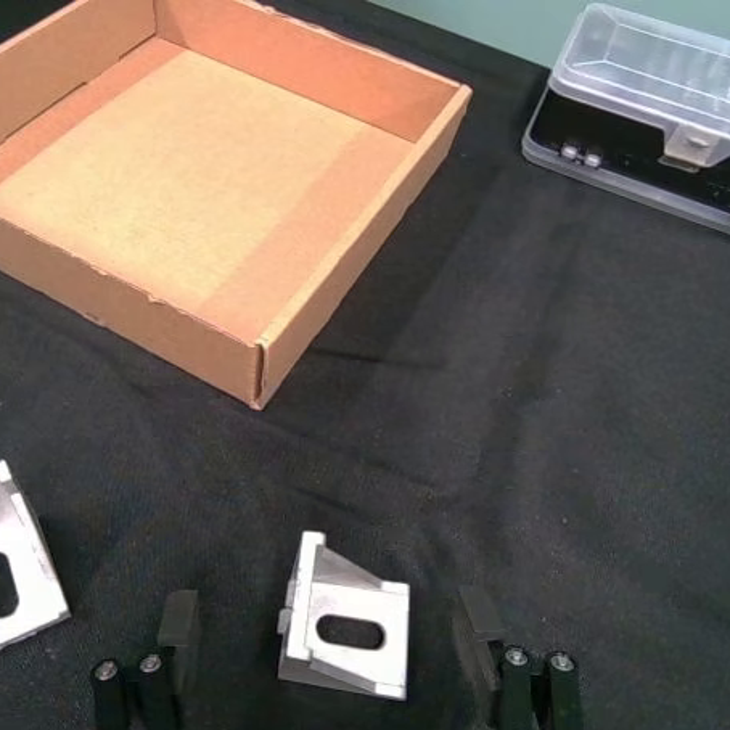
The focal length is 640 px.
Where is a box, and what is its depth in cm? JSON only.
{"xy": [661, 113], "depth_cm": 30.5}
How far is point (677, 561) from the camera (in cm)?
22.9
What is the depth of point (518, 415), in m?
0.258
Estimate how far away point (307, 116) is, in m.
0.354
